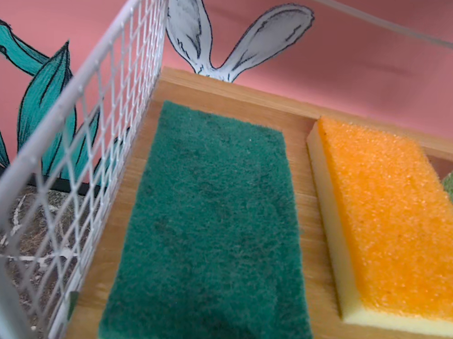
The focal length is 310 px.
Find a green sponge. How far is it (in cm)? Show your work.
Location: (209, 284)
Edge pixels: (127, 228), (302, 274)
Size in the image = √((302 − 127)² + (274 − 228)²) = 181 px
Physical size ≈ 6.6 cm
Distance from the camera = focal length × physical size / size in the image = 310 × 6.6 / 181 = 11.3 cm
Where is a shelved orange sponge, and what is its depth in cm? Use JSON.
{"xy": [415, 278], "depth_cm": 13.0}
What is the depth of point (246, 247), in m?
0.116
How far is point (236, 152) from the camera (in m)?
0.150
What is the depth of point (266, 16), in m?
0.313
